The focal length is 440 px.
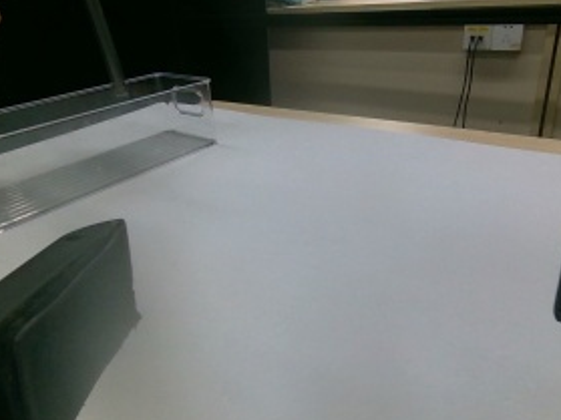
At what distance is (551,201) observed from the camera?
0.316 m

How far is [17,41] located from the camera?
0.910 meters

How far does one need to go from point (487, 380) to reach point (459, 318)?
0.040 m

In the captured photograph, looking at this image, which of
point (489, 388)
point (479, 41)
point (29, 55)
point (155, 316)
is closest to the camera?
point (489, 388)

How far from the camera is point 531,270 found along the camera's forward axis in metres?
0.250

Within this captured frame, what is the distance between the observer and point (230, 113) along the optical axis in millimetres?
619

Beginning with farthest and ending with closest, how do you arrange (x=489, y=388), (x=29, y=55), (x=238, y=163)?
(x=29, y=55) > (x=238, y=163) > (x=489, y=388)

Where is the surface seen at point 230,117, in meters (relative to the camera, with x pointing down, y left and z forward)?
(-0.126, 0.068, 0.597)

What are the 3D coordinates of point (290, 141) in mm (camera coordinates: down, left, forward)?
(-77, -12, 493)

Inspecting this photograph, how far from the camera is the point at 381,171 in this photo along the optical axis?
1.300 feet

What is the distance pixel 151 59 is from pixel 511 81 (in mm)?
1090

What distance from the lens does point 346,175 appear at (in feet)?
1.293

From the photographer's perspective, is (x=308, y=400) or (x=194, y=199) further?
(x=194, y=199)

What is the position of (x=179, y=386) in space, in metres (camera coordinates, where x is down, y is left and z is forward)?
(0.082, 0.046, 0.204)

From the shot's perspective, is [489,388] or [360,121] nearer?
[489,388]

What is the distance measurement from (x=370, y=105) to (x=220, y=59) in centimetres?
61.1

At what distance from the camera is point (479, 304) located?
0.229 meters

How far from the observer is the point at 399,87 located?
1560 millimetres

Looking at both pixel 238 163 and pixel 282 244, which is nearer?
pixel 282 244

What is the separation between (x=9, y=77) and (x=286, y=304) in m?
0.928

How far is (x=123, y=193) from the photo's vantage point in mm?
407

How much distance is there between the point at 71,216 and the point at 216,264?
0.161 metres

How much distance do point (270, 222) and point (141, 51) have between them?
989 millimetres
